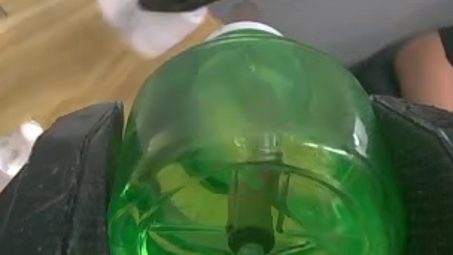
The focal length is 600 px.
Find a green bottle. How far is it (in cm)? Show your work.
Location: (255, 208)
Opposite edges: (120, 156), (403, 207)
Span in pixels = sqrt((403 - 120)^2 + (207 - 156)^2) = 288 px
Physical span: about 4.1 cm
Depth = focal length * physical span / span in pixels = 600 * 4.1 / 288 = 8.5 cm
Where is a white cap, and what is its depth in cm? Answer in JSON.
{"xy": [8, 152], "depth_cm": 30.0}
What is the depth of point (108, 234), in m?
0.085
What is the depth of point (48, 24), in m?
0.433
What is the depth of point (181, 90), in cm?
9.3
